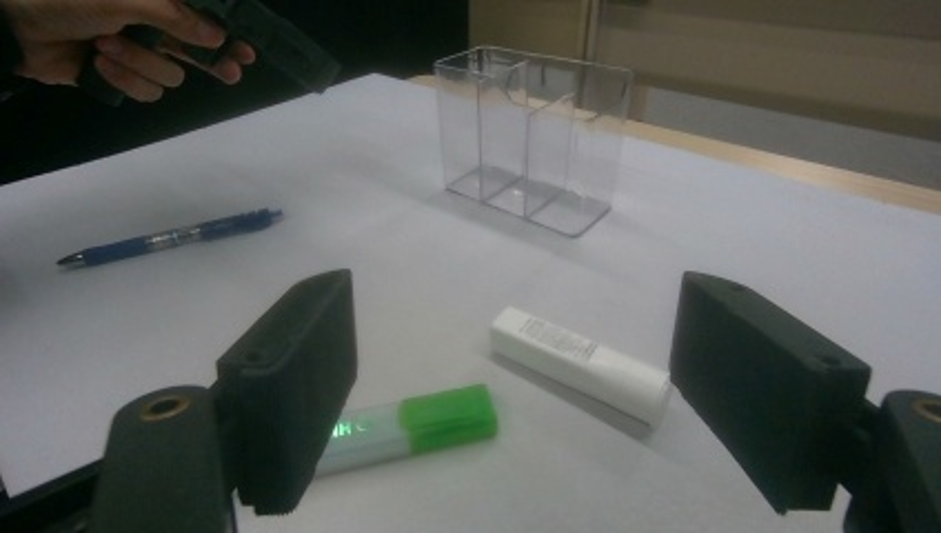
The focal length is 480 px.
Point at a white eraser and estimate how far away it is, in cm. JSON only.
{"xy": [609, 376], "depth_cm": 21.5}
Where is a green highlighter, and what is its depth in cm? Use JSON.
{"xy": [422, 425], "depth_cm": 20.7}
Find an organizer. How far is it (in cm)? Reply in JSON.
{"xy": [540, 183], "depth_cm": 33.3}
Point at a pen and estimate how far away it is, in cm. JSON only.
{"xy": [254, 220], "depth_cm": 36.0}
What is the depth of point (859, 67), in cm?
130.0
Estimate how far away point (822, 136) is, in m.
1.444
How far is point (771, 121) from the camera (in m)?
1.509
